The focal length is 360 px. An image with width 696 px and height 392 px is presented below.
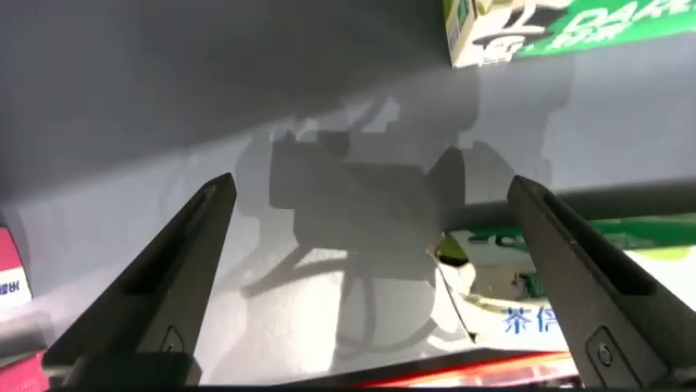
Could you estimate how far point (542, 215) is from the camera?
10.5 centimetres

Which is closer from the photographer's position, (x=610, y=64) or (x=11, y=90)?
(x=610, y=64)

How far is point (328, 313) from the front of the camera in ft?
0.609

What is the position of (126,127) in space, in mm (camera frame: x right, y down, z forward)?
(-123, -42, 194)

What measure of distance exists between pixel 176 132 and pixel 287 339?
0.126 m

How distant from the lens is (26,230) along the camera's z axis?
0.671ft

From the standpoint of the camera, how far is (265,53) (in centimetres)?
18.3

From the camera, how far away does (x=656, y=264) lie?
0.423 ft

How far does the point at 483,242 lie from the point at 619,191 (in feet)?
0.228

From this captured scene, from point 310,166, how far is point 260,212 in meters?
0.036

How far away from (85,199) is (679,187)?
0.304m

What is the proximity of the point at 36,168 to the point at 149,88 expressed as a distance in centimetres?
8.4

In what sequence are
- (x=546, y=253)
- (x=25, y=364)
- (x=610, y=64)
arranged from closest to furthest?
(x=546, y=253) → (x=610, y=64) → (x=25, y=364)

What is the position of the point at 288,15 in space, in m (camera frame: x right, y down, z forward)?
(-0.031, -0.096, 0.180)

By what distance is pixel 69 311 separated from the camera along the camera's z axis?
20.4 centimetres

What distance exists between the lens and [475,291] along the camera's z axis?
143 millimetres

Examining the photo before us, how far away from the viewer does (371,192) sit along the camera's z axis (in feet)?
0.592

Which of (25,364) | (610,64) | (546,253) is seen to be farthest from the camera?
(25,364)

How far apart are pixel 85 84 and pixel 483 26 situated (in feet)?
0.677

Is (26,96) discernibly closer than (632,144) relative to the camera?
No

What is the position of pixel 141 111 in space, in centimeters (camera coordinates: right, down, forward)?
(-11.4, -5.1, 19.2)

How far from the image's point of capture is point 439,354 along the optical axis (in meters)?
0.180

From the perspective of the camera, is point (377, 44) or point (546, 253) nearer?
point (546, 253)
